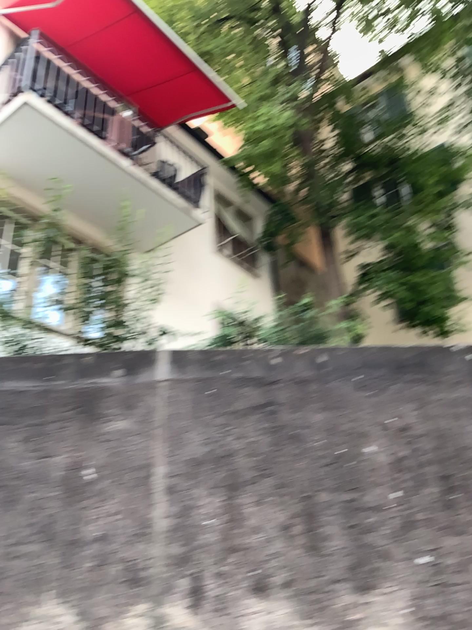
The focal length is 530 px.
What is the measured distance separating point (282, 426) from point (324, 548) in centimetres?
50

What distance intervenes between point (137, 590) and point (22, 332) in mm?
3008

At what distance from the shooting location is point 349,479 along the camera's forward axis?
84.1 inches

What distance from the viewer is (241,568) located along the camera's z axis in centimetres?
194

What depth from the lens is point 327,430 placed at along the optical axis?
2.23 meters

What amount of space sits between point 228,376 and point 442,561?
1.10 m

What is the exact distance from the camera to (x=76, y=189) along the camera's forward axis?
491 centimetres

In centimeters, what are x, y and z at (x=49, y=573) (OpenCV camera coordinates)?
(-67, 93, 189)

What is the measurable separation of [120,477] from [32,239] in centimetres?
330

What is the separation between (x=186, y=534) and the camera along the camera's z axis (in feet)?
6.50

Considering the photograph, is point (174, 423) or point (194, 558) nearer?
point (194, 558)

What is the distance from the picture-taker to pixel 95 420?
7.13ft

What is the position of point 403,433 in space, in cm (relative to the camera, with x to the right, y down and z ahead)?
(71, 51, 226)

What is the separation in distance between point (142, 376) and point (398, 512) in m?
1.18

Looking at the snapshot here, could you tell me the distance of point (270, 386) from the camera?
7.56 ft

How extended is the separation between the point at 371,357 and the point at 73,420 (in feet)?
4.35

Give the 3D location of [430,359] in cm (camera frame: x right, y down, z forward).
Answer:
(89, 21, 242)

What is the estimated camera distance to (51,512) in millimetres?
1994

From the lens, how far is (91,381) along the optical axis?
2.25 meters

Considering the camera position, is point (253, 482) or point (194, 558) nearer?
point (194, 558)
